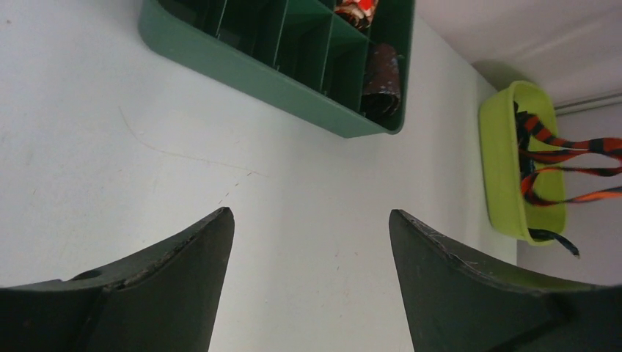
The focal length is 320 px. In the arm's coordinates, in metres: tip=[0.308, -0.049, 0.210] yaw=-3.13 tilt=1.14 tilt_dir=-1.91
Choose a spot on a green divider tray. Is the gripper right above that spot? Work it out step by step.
Green divider tray: at (275, 47)
Going straight down, the gripper lands at: (187, 218)
Error right in the image: about 0.057 m
Error up in the image: about 0.167 m
Image right, in the arm's axes = (cos(yaw), sin(yaw)) = (cos(-3.13), sin(-3.13)) = (-1.000, -0.012)
Image up, in the arm's axes = (-sin(yaw), cos(yaw)) = (0.012, -1.000)
Move = error right * image right + error up * image up = 0.057 * (-1.000, -0.012) + 0.167 * (0.012, -1.000) = (-0.055, -0.168) m
Goal = tip + move = (0.308, -0.049) + (-0.055, -0.168) = (0.253, -0.217) m
Distance to move = sqrt((-0.055)^2 + (-0.168)^2) = 0.177 m
Lined up (within 0.02 m)? 0.177 >= 0.02, so no
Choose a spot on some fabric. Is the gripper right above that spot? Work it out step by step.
Fabric: at (381, 99)
Going straight down, the gripper lands at: (187, 218)
Error right in the image: about 0.211 m
Error up in the image: about 0.150 m
Image right, in the arm's axes = (cos(yaw), sin(yaw)) = (cos(-3.13), sin(-3.13)) = (-1.000, -0.012)
Image up, in the arm's axes = (-sin(yaw), cos(yaw)) = (0.012, -1.000)
Move = error right * image right + error up * image up = 0.211 * (-1.000, -0.012) + 0.150 * (0.012, -1.000) = (-0.209, -0.153) m
Goal = tip + move = (0.308, -0.049) + (-0.209, -0.153) = (0.099, -0.202) m
Distance to move = sqrt((-0.209)^2 + (-0.153)^2) = 0.259 m
Lined up (within 0.02 m)? 0.259 >= 0.02, so no
